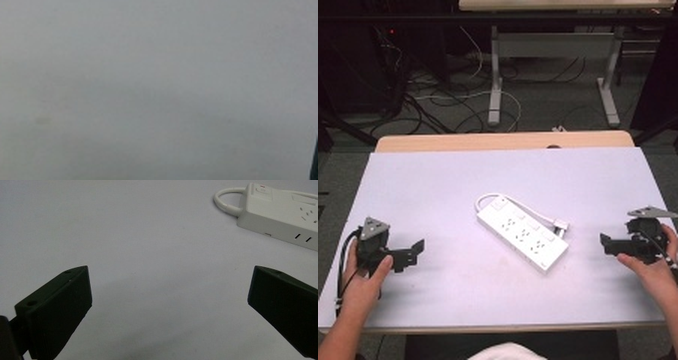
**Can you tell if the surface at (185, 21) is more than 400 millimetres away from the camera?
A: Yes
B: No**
B

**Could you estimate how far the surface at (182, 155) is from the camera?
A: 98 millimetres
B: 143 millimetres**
B

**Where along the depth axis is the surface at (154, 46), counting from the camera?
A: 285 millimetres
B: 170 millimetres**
B

